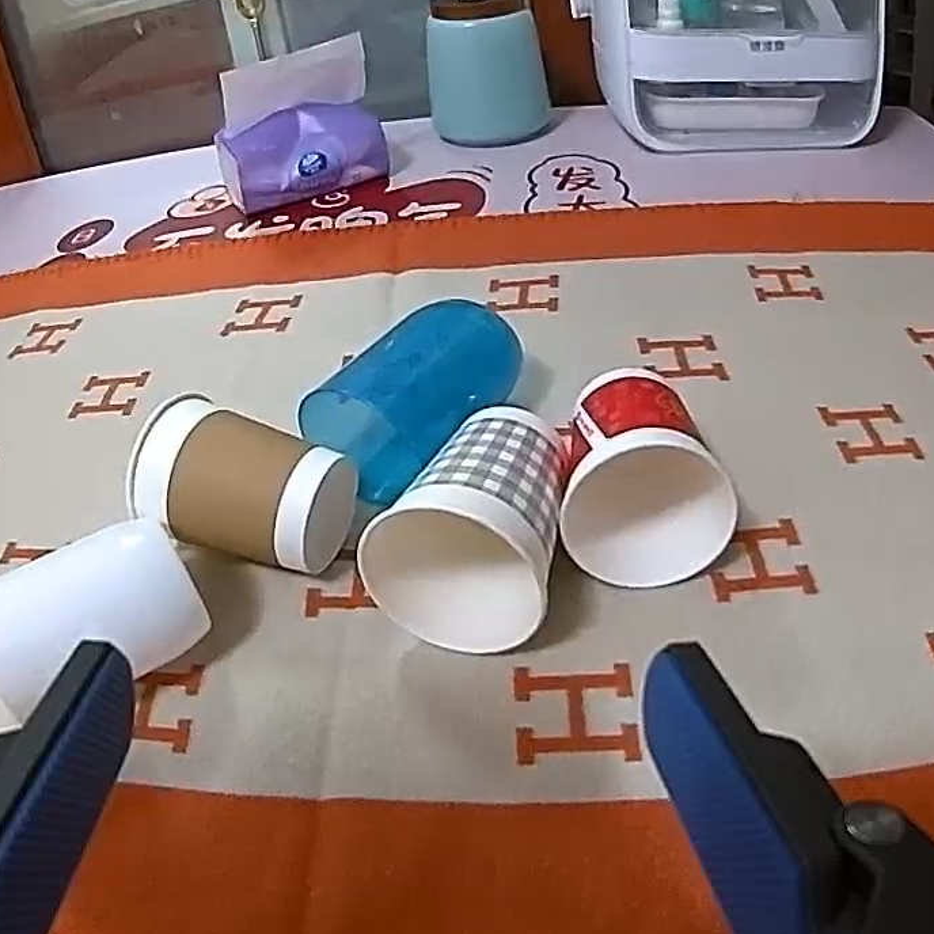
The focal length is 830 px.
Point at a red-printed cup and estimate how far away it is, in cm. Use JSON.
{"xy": [638, 479], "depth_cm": 31.3}
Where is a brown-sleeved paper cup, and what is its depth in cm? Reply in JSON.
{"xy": [242, 486], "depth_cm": 33.2}
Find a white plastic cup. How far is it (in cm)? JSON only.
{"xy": [95, 604], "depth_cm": 30.0}
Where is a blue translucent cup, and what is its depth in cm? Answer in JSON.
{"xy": [414, 398], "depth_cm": 36.2}
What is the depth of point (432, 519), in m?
0.301
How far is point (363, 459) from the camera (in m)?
0.372
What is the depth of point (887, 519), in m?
0.327
